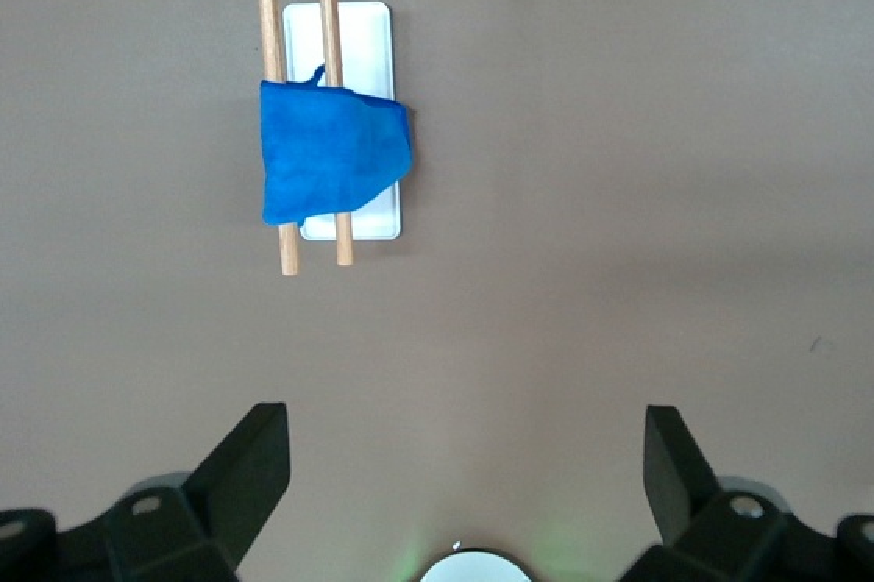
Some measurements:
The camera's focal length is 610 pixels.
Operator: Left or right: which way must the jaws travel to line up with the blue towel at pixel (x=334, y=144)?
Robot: Left.
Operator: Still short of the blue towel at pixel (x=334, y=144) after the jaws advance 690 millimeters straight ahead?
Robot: No.
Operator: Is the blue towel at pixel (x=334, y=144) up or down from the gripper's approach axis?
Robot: Up.
